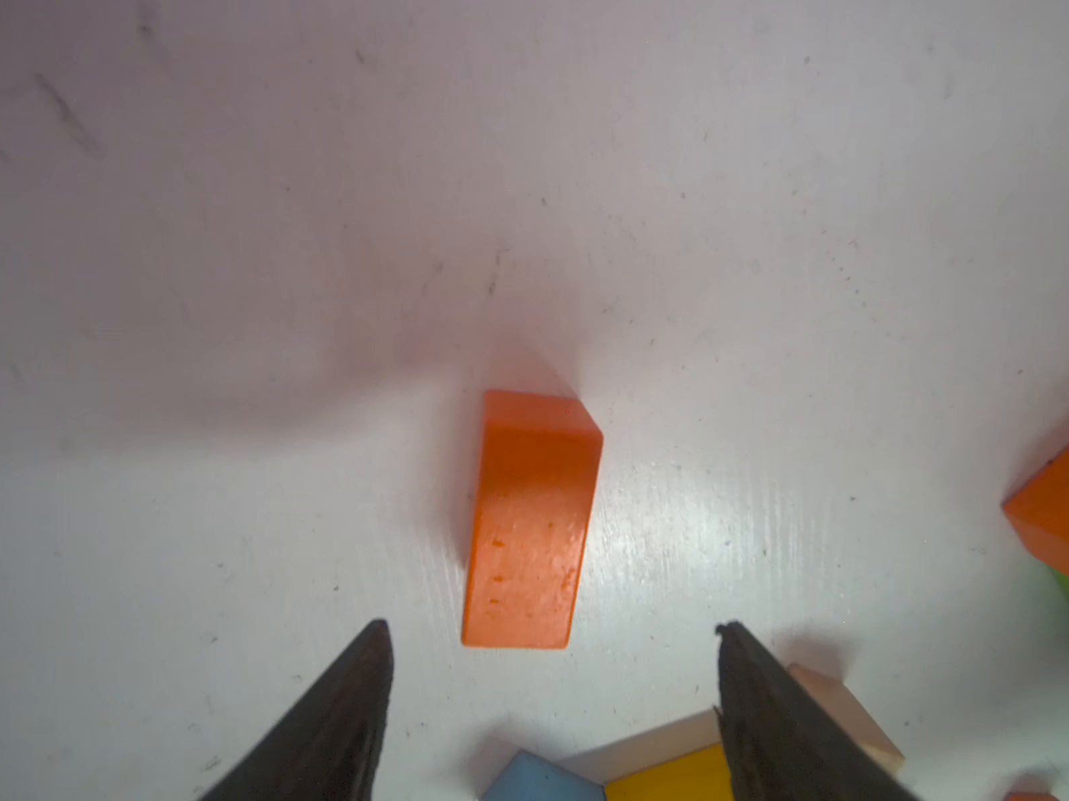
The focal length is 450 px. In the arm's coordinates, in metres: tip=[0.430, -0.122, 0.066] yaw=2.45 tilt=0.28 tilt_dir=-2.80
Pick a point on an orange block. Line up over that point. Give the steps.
Orange block: pixel (531, 526)
Where the gripper would land: (535, 572)
Error right in the image ≈ -0.001 m
Error up in the image ≈ 0.014 m
Image right, in the arm's axes = (cos(yaw), sin(yaw)) = (cos(2.45), sin(2.45)) = (-0.770, 0.638)
Image up, in the arm's axes = (-sin(yaw), cos(yaw)) = (-0.638, -0.770)
Move = error right × image right + error up × image up = -0.001 × (-0.770, 0.638) + 0.014 × (-0.638, -0.770) = (-0.008, -0.011) m
Target = tip + move = (0.430, -0.122) + (-0.008, -0.011) = (0.422, -0.133) m
Distance to move = √((-0.008)² + (-0.011)²) = 0.014 m
Lined up already (within 0.02 m)? 0.014 < 0.02, so yes
